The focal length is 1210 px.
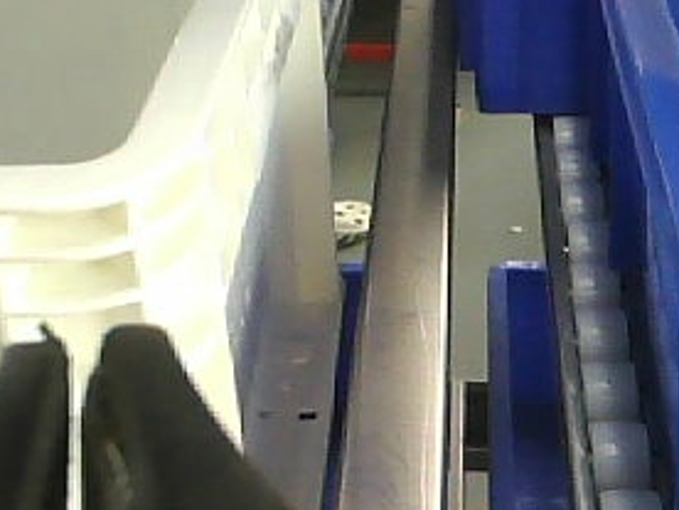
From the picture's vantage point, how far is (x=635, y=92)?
0.33 meters

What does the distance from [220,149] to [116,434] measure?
0.19 meters

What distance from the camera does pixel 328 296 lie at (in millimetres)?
542

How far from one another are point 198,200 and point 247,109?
61 millimetres

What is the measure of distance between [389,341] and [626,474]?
4.03 inches

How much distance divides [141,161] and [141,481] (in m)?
0.16

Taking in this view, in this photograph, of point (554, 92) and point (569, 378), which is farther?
point (554, 92)

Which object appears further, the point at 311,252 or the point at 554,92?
the point at 554,92

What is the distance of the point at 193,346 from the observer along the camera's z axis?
282mm

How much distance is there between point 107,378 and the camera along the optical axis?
4.21 inches

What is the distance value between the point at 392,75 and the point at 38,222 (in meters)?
0.41

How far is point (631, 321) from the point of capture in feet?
1.62

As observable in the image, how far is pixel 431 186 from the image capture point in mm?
566

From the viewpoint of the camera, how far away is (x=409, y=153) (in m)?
0.59

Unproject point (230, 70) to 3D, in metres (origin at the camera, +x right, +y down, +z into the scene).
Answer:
(-0.026, -0.044, 0.286)

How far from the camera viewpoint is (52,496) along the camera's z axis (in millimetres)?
98

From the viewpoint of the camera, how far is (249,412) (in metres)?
0.48

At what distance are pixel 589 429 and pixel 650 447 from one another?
0.03m

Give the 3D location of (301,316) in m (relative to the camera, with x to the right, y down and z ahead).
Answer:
(-0.017, 0.027, 0.534)

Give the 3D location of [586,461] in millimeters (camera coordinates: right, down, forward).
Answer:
(88, 73, 439)
